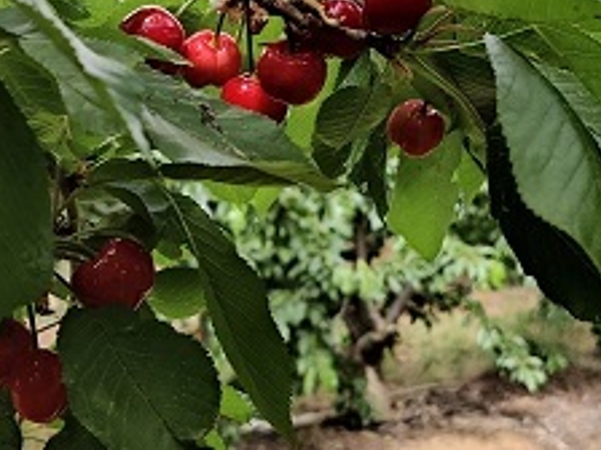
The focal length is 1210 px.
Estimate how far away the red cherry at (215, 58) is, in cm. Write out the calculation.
Opposite edges: (182, 55), (242, 55)
Actual span ≈ 2.2 cm
Apparent span = 242 - 182 = 60 px
Distance = focal length * actual span / apparent span = 1210 * 2.2 / 60 = 44.4 cm
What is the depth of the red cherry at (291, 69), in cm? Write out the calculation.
Opposite edges: (255, 72), (327, 72)
Actual span ≈ 2.4 cm
Apparent span = 327 - 255 = 72 px
Distance = focal length * actual span / apparent span = 1210 * 2.4 / 72 = 40.3 cm
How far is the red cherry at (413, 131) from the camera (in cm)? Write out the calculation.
Opposite edges: (387, 129), (446, 129)
Actual span ≈ 2.2 cm
Apparent span = 446 - 387 = 59 px
Distance = focal length * actual span / apparent span = 1210 * 2.2 / 59 = 45.1 cm
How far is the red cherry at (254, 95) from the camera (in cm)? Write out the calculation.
Opposite edges: (222, 86), (288, 110)
Actual span ≈ 2.5 cm
Apparent span = sqrt((288 - 222)^2 + (110 - 86)^2) = 70 px
Distance = focal length * actual span / apparent span = 1210 * 2.5 / 70 = 43.2 cm
